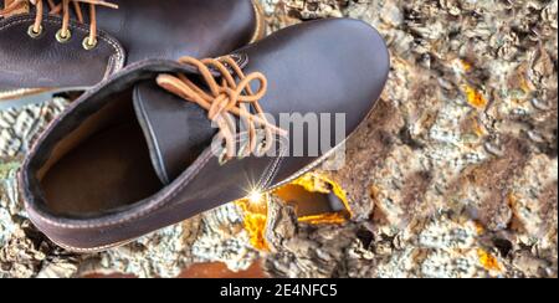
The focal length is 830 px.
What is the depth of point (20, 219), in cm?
69.8
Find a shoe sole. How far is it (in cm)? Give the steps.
Position in the image: (267, 191)
Opposite edges: (71, 251), (377, 102)
Apparent size = √((377 - 71)² + (251 - 102)²) = 340 px
Actual size ≈ 28.1 cm
Distance from the camera = focal length · actual size / apparent size = 830 · 28.1 / 340 = 68.6 cm
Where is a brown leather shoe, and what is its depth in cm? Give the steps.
Position in the image: (178, 143)
Opposite edges: (26, 205), (386, 54)
Apparent size = √((386 - 26)² + (205 - 54)²) = 390 px
Actual size ≈ 28.8 cm
Distance from the camera = focal length · actual size / apparent size = 830 · 28.8 / 390 = 61.3 cm
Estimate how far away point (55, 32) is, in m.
0.636
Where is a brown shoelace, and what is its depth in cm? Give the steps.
Position in the image: (226, 101)
Opposite edges: (179, 60), (272, 140)
Apparent size = √((272 - 179)² + (140 - 60)²) = 123 px
Actual size ≈ 8.8 cm
Distance from the camera = focal length · actual size / apparent size = 830 · 8.8 / 123 = 59.4 cm
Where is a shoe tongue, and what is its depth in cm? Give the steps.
Position in the image: (170, 129)
Opposite edges: (147, 81), (188, 165)
Apparent size = √((188 - 147)² + (165 - 81)²) = 93 px
Actual size ≈ 6.6 cm
Distance from the camera = focal length · actual size / apparent size = 830 · 6.6 / 93 = 58.9 cm
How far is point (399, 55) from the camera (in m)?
0.739
